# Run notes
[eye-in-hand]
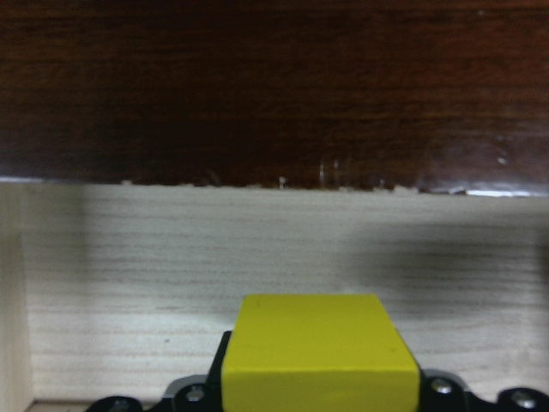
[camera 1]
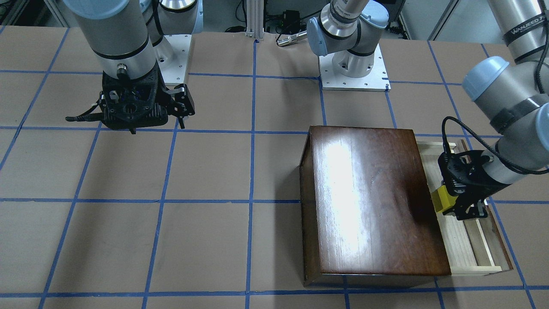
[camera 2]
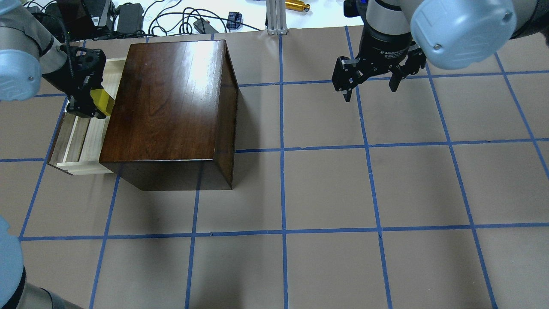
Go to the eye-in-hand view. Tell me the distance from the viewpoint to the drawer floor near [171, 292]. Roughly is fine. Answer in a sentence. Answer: Seen from the camera, the drawer floor near [171, 292] lies at a depth of 18 cm.
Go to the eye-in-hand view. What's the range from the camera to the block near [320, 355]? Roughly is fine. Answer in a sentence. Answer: The camera's distance to the block near [320, 355] comes out to 11 cm.
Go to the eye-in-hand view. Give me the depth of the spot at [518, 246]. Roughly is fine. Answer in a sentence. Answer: In camera coordinates, the spot at [518, 246] has a depth of 17 cm.
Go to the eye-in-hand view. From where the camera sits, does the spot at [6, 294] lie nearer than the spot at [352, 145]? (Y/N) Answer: N
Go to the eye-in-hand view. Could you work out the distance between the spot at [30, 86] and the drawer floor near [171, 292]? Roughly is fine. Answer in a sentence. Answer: The distance of the spot at [30, 86] from the drawer floor near [171, 292] is about 10 cm.
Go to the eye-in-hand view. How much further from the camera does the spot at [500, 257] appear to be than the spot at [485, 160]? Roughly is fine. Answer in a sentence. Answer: Relative to the camera, the spot at [500, 257] is deeper than the spot at [485, 160] by 7 cm.
